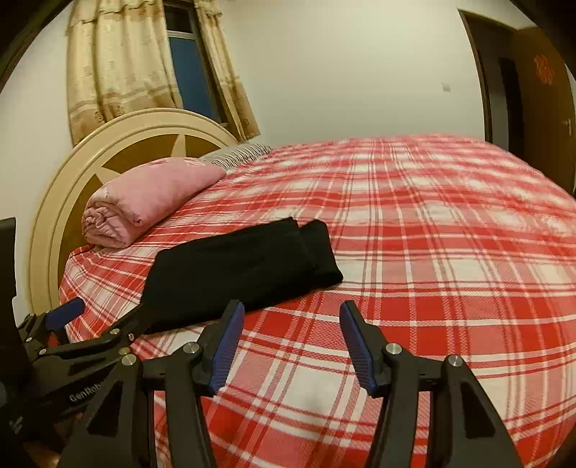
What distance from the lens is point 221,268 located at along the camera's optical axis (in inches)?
11.54

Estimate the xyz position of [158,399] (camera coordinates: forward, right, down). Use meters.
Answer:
(0.180, -0.154, 0.178)

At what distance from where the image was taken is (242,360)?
20.7 centimetres

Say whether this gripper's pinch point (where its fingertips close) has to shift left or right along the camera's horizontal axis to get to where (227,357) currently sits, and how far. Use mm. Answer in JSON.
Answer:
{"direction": "left", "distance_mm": 29}

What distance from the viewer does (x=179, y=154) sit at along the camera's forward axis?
3.945ft

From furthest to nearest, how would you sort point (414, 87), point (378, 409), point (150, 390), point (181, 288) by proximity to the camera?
point (414, 87), point (181, 288), point (378, 409), point (150, 390)

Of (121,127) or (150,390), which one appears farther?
(121,127)

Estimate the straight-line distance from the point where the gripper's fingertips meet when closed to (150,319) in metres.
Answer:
0.11

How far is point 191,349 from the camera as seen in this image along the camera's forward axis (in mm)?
76

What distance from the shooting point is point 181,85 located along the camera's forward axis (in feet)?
3.88

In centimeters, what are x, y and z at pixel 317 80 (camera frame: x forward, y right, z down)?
(159.2, 25.3, -153.6)

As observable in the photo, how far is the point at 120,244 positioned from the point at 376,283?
716mm

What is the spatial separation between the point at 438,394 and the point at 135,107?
5.086 feet

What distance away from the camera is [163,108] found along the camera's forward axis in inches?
39.69

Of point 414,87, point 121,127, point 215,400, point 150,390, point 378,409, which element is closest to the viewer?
point 150,390

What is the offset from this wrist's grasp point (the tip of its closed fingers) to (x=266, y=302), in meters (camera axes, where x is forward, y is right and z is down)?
(0.130, -0.029, 0.029)

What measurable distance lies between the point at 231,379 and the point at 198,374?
15.2 centimetres

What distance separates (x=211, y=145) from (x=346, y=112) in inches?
48.50

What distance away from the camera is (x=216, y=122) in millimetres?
1607

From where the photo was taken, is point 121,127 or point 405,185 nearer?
point 405,185

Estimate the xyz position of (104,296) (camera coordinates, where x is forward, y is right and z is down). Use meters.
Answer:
(0.371, -0.431, 0.114)

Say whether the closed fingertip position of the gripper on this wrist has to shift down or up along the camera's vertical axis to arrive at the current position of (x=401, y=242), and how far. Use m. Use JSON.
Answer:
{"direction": "up", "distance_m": 0.045}

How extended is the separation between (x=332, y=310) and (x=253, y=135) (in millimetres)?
1881

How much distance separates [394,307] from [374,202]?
0.29 meters

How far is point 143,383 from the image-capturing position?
2.37 inches

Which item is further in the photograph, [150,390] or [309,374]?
[309,374]

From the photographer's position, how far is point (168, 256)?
0.35m
